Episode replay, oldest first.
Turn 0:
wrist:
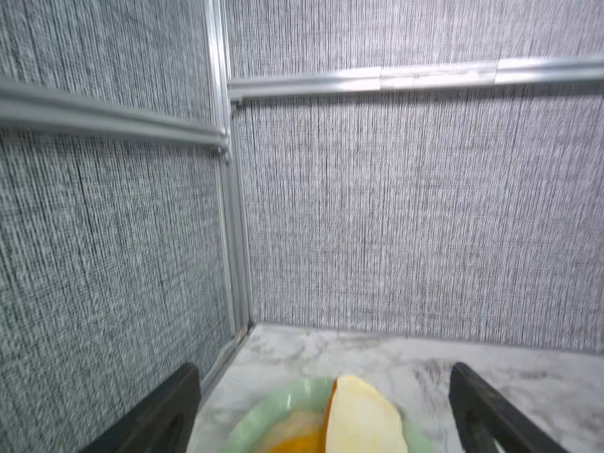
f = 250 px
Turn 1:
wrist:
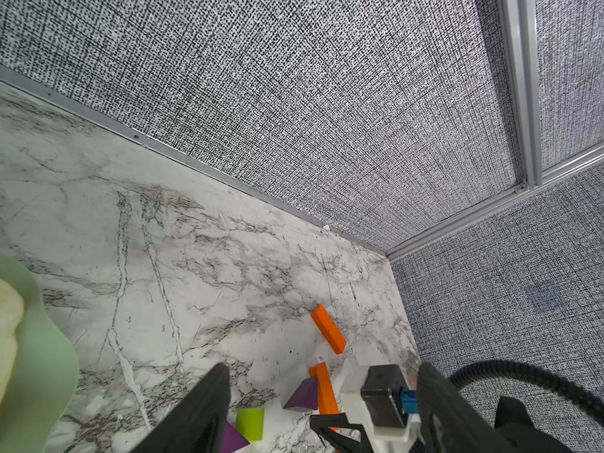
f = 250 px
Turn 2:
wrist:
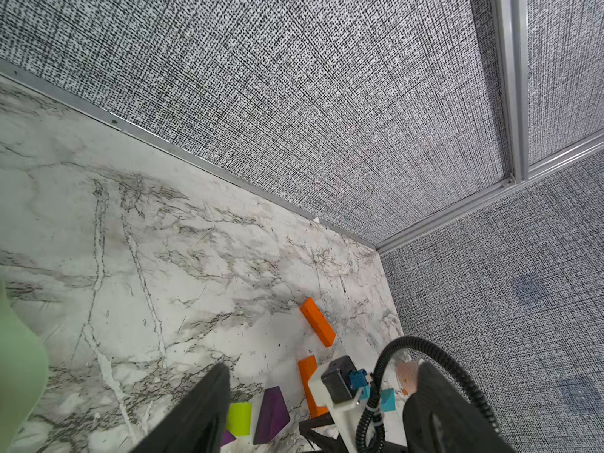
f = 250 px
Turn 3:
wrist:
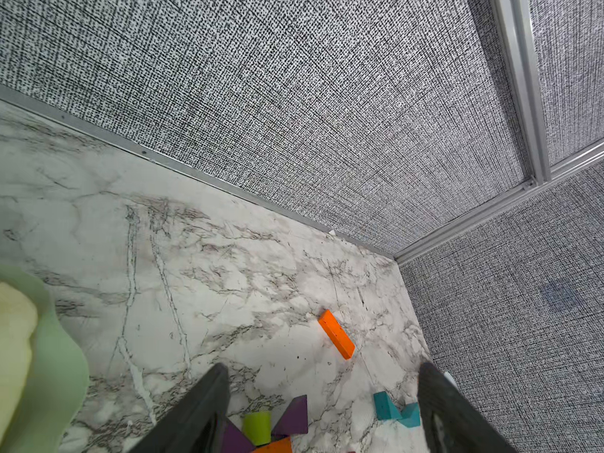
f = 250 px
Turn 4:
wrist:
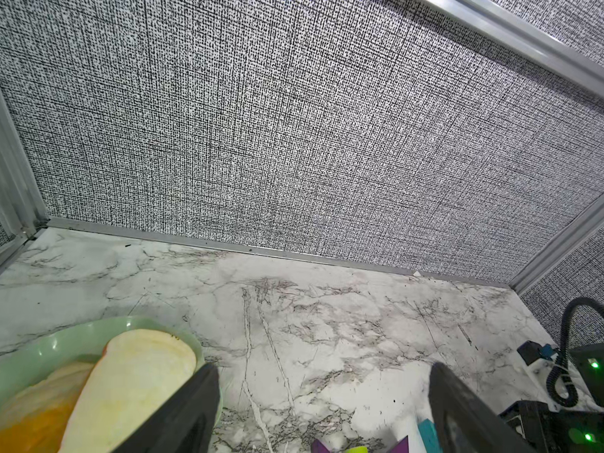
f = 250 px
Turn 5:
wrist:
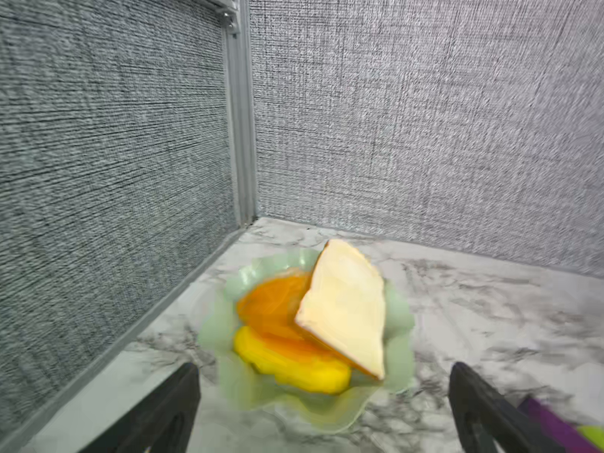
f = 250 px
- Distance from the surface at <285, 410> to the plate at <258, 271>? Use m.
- Around 0.160 m.
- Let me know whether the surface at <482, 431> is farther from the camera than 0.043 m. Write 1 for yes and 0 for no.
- 1
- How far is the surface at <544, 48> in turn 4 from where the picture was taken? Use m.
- About 0.362 m.
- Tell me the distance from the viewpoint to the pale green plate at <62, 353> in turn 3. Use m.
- It's about 0.188 m away.
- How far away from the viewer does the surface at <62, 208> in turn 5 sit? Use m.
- Around 0.293 m.
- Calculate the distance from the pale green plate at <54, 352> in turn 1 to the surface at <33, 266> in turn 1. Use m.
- They're about 0.099 m apart.
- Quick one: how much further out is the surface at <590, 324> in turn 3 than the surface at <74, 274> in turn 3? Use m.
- Something like 0.264 m.
